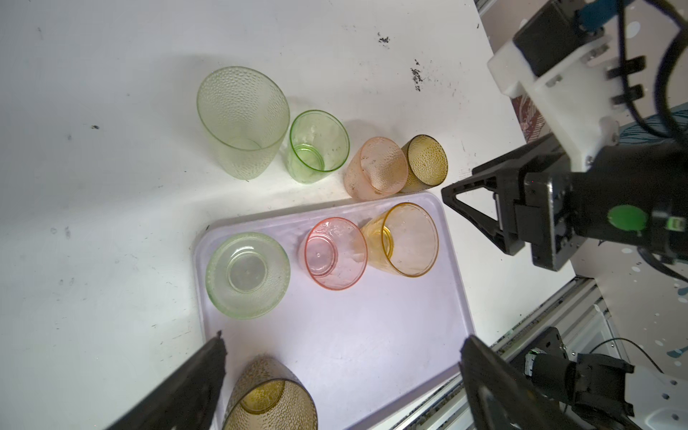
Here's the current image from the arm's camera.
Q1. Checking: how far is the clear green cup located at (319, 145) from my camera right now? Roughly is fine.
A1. 35 centimeters from the camera.

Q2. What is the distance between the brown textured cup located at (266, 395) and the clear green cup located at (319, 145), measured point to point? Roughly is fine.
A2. 30 centimeters or so.

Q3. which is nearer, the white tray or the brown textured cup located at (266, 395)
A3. I'd say the brown textured cup.

